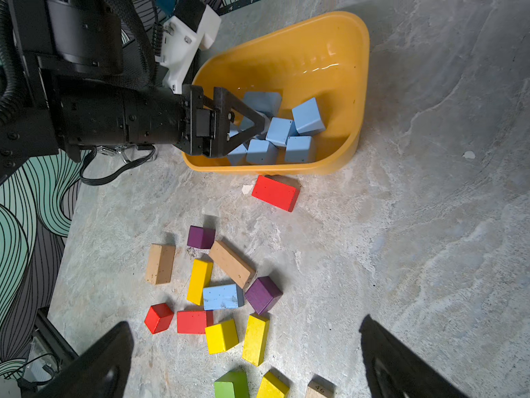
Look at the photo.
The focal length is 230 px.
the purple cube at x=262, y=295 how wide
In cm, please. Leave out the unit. 3.7
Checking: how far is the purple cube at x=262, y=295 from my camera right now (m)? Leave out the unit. 0.275
